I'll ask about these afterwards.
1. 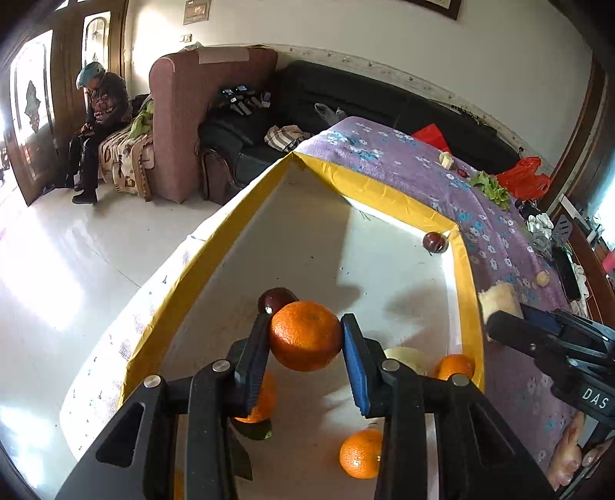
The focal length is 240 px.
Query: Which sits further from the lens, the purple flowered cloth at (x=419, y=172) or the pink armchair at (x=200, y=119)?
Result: the pink armchair
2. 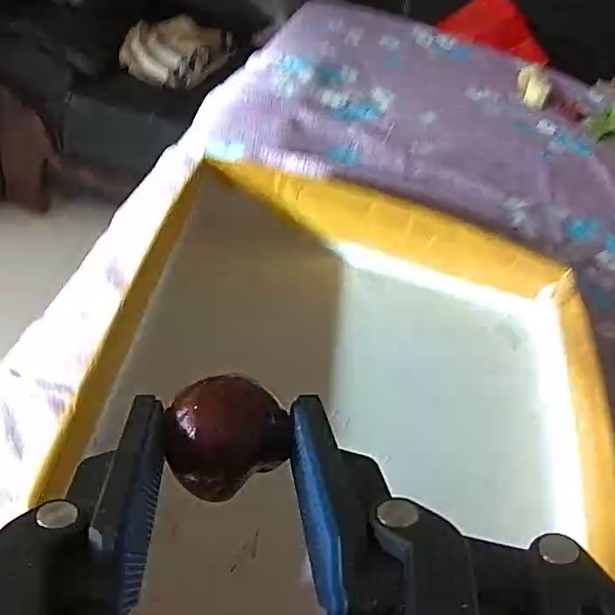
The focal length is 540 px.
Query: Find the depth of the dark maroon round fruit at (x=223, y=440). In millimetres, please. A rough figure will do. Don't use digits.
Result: one hundred millimetres
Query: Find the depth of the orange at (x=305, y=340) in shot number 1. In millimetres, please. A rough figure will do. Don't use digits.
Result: ninety-three millimetres
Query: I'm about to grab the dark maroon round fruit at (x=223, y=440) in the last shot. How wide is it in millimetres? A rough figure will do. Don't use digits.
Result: twenty-six millimetres
